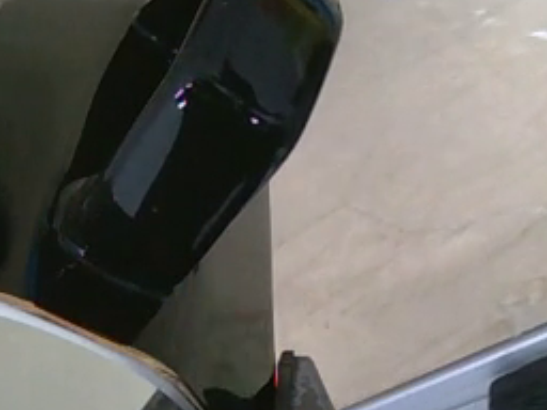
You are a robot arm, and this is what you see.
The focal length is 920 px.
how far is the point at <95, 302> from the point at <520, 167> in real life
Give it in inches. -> 7.1
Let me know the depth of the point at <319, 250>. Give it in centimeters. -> 30.7
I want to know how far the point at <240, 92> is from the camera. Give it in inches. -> 4.3
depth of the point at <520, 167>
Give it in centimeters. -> 26.9
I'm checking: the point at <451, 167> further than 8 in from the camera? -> yes
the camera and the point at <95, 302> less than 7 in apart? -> yes
